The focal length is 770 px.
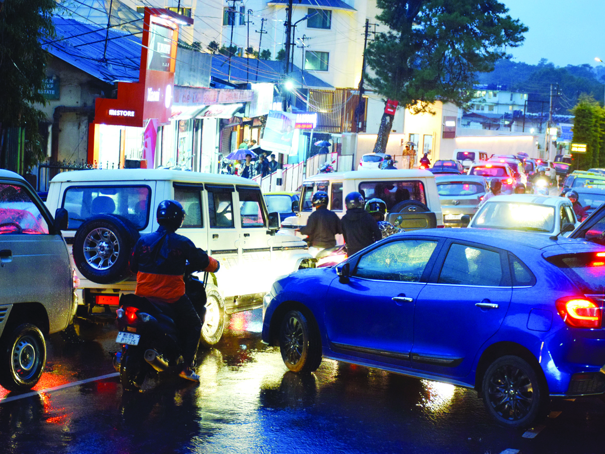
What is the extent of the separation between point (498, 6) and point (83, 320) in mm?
43835

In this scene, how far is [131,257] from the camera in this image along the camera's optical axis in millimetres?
7226

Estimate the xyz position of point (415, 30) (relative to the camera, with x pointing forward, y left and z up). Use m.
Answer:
(49.35, -7.20, 12.51)

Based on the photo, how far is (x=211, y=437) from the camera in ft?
19.1

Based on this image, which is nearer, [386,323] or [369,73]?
[386,323]

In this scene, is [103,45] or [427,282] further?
[103,45]

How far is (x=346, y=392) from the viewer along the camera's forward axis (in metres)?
7.27

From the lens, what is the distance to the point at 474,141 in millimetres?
75455

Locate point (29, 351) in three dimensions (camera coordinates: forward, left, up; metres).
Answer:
(7.01, 2.45, -1.12)

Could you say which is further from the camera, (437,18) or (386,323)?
(437,18)

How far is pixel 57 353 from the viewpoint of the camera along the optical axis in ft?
28.2

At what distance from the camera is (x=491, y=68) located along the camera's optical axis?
47576mm

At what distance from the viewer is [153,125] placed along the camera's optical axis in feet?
71.6

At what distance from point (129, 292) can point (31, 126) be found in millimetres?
9032

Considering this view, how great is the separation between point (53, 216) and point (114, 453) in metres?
3.70

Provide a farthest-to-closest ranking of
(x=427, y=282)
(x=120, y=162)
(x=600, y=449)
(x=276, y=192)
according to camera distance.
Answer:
(x=120, y=162) → (x=276, y=192) → (x=427, y=282) → (x=600, y=449)

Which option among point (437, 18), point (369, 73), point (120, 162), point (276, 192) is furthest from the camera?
point (369, 73)

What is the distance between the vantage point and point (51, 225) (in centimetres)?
738

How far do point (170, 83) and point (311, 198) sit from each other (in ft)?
33.1

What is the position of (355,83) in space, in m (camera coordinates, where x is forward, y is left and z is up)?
(68.61, -4.69, 12.69)

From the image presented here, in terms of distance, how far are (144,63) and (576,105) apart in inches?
2258

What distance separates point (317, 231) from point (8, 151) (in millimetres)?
6934

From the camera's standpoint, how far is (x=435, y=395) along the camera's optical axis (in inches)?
286
